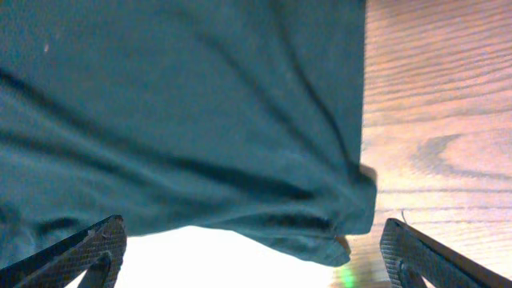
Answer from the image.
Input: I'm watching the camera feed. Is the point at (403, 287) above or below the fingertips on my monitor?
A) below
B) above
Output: A)
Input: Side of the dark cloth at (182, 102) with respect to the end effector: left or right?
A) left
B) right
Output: A)
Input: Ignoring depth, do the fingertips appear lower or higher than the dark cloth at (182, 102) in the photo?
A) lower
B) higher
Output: A)
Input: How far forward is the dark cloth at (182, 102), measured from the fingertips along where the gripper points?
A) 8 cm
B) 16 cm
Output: B)
